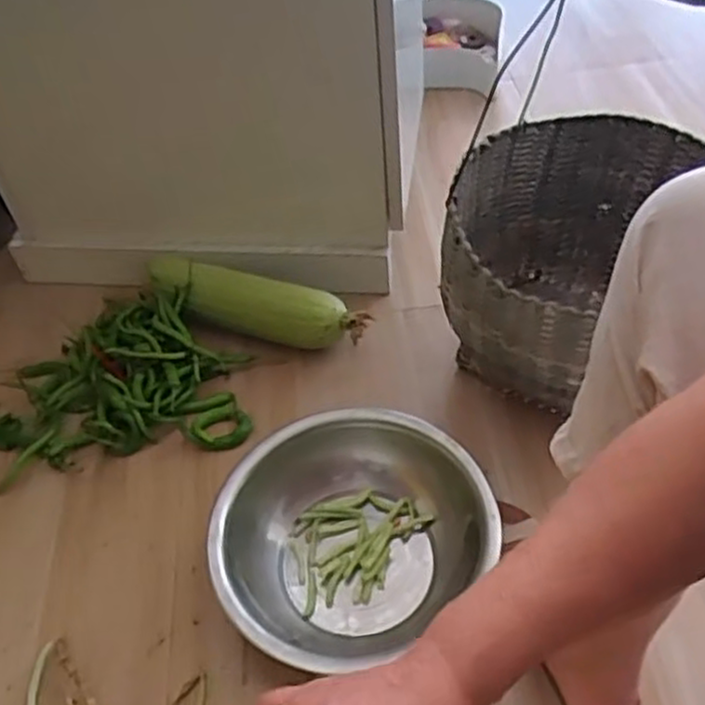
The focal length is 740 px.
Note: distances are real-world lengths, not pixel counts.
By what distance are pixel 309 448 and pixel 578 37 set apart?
1.047m

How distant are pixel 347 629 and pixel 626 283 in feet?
1.452

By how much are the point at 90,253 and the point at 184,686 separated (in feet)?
2.093

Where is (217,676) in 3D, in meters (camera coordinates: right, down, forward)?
(-0.131, 0.313, 0.716)

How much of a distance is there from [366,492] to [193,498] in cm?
19.6

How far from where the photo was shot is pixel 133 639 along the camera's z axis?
73.6 cm

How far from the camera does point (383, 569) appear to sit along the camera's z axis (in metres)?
0.769

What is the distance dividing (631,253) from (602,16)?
1113mm

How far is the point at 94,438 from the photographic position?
0.889 m

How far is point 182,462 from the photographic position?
0.873 meters

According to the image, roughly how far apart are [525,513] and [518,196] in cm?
41.5

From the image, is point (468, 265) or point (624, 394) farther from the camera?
point (468, 265)

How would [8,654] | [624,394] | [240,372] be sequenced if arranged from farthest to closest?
1. [240,372]
2. [8,654]
3. [624,394]

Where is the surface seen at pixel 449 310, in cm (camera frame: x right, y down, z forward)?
(10.8, -4.7, 82.7)

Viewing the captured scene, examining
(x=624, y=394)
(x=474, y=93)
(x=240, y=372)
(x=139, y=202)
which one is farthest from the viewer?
(x=474, y=93)

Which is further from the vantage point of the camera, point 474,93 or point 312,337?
point 474,93

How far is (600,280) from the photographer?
3.268 ft

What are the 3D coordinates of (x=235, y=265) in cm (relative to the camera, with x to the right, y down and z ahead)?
(-16.1, -12.0, 102.4)

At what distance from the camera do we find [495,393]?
925 mm

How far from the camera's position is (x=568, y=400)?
0.798 metres

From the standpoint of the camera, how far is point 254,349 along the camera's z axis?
97.6 centimetres

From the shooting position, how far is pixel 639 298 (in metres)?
0.478

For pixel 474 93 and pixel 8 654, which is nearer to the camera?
pixel 8 654
